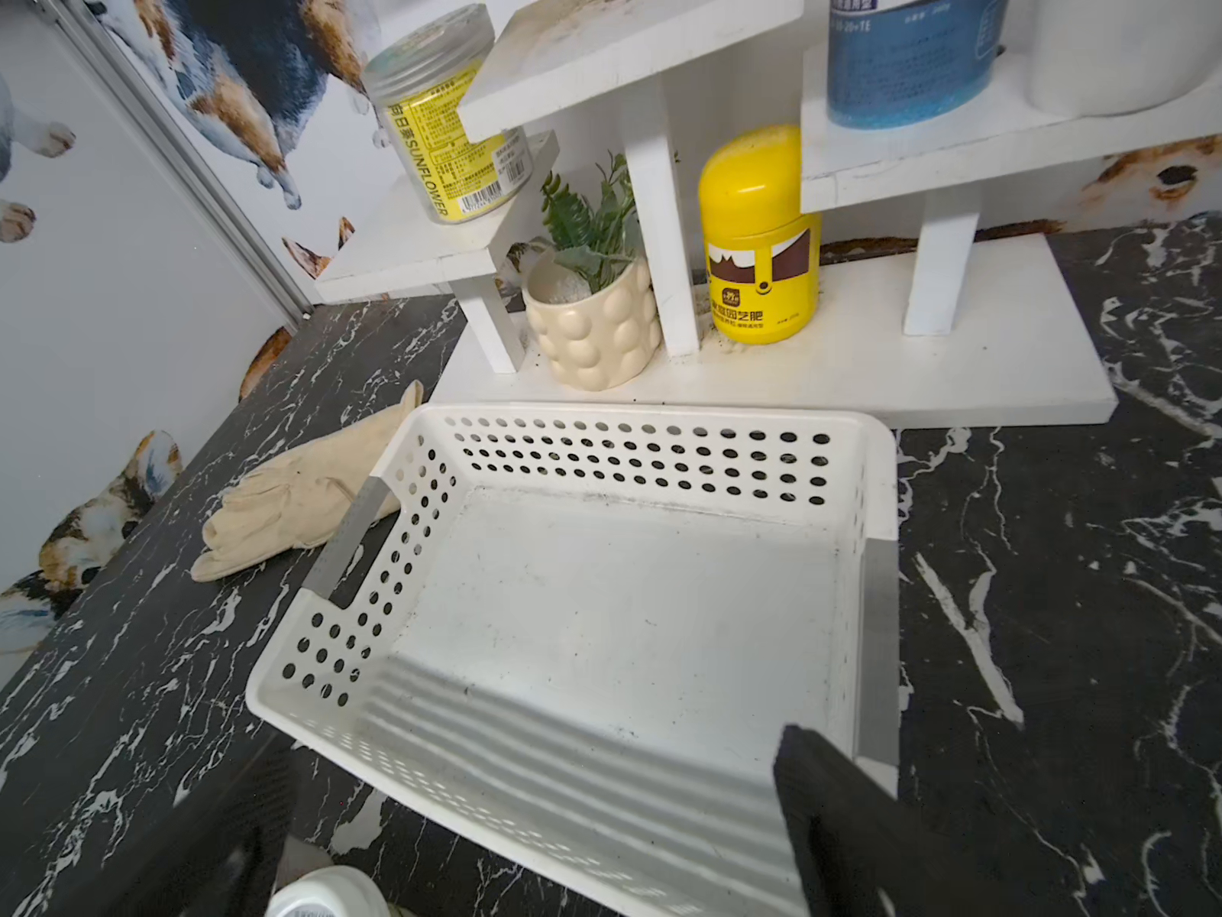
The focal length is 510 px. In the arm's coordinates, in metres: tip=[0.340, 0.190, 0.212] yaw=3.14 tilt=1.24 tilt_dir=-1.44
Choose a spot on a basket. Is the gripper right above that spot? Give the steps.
Basket: pixel (619, 469)
Spot straight below the gripper: (692, 891)
Gap right in the picture ≈ -0.002 m
Gap up in the picture ≈ 0.207 m
Picture right, in the arm's axes = (cos(yaw), sin(yaw)) = (cos(3.14), sin(3.14)) = (-1.000, 0.002)
Picture up, in the arm's axes = (-sin(yaw), cos(yaw)) = (-0.002, -1.000)
Move = gap right × picture right + gap up × picture up = -0.002 × (-1.000, 0.002) + 0.207 × (-0.002, -1.000) = (0.002, -0.207) m
Goal = tip + move = (0.340, 0.190) + (0.002, -0.207) = (0.342, -0.017) m
Distance to move = √(0.002² + (-0.207)²) = 0.207 m
Lined up (within 0.02 m)? 0.207 ≥ 0.02, so no
